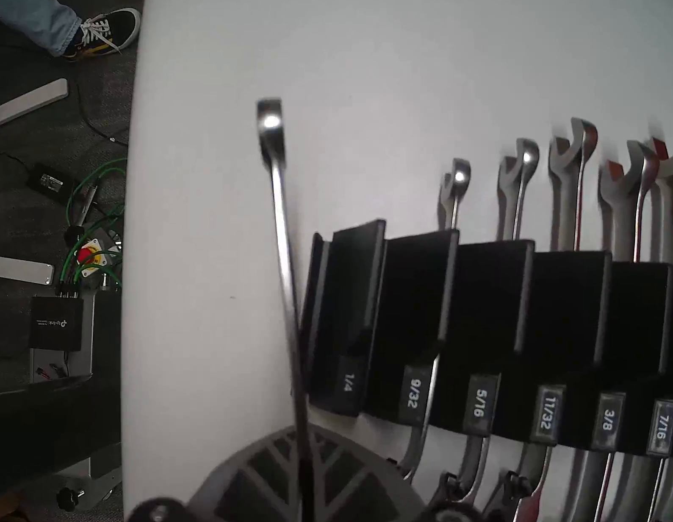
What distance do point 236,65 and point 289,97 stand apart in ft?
0.083

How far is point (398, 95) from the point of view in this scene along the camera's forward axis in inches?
5.96

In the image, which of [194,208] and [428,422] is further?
[194,208]

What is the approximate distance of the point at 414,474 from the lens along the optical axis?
0.417 ft

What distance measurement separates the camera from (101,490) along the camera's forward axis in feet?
2.972

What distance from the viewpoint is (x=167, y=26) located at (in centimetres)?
16.3

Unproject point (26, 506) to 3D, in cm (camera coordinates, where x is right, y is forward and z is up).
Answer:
(-94.4, 100.1, -72.7)

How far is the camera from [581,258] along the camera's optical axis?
4.11 inches

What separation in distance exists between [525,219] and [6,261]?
1.416 m

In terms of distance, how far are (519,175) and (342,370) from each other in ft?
0.279

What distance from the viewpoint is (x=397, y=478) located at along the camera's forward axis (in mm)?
85

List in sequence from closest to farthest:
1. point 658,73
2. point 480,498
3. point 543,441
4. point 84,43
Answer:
point 543,441 < point 480,498 < point 658,73 < point 84,43

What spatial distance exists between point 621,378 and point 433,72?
0.384ft

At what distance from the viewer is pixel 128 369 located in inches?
5.54

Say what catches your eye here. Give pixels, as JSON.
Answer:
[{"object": "wrench", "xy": [282, 231]}]

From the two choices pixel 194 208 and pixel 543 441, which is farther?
pixel 194 208

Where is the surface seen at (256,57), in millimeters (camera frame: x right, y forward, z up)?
(-30, 158, 77)

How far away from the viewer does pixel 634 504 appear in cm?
11.7
